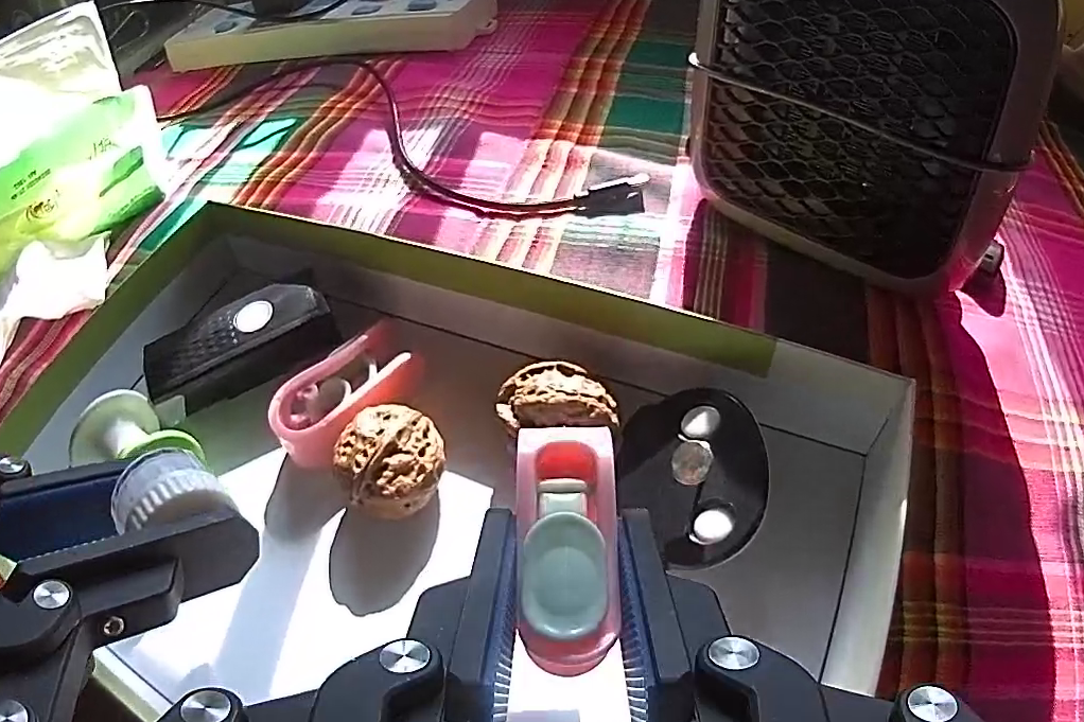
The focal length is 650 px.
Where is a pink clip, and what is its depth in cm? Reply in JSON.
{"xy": [565, 470], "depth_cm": 12.1}
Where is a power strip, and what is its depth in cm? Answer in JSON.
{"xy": [442, 15], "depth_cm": 34.5}
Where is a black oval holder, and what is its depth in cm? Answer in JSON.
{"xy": [736, 485], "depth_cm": 14.5}
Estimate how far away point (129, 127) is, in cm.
25.8
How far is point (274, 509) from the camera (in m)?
0.17
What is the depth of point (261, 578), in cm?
15.7
